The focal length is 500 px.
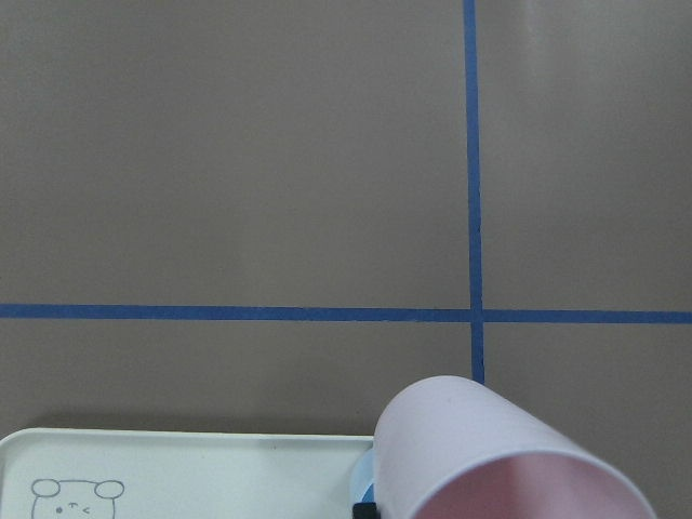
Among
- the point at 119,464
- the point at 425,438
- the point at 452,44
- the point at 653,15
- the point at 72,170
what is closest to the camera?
the point at 425,438

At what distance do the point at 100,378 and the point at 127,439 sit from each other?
46mm

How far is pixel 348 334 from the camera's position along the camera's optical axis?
377 mm

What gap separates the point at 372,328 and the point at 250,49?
9.36 inches

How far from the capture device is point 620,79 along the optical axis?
432 mm

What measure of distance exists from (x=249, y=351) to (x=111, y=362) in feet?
0.31

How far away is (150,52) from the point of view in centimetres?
38.5

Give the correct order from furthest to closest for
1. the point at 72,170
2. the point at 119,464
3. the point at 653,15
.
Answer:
the point at 653,15
the point at 72,170
the point at 119,464

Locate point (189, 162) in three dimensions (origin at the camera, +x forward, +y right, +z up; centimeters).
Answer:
(37.8, -11.8, 7.5)

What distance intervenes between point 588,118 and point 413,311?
224 millimetres

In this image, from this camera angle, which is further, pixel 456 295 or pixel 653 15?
pixel 653 15

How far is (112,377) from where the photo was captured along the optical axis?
1.159 ft

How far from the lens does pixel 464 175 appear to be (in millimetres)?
404

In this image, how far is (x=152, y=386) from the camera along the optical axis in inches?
14.00

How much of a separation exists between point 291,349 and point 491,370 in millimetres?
154

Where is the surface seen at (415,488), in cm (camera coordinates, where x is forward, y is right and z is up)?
(16.5, 2.3, -7.4)

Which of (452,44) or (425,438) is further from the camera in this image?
(452,44)

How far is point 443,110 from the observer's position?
1.341 ft

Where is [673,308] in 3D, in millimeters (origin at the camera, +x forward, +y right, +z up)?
(412, 268, -38)

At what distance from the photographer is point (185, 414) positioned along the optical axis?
356 mm

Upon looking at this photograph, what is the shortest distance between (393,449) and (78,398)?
0.26 metres

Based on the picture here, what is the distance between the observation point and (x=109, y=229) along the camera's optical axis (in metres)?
0.36

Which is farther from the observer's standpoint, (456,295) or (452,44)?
(452,44)
